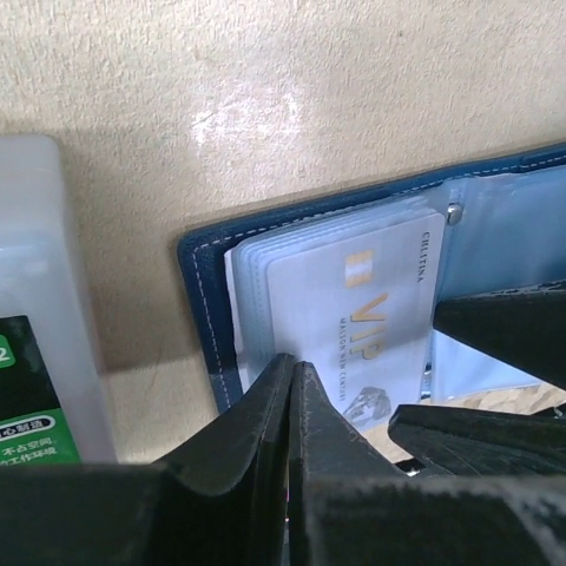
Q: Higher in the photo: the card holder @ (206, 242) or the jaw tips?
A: The card holder @ (206, 242)
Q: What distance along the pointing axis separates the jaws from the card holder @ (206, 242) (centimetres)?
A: 1.0
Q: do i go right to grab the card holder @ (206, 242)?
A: No
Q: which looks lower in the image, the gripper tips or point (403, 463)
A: Point (403, 463)
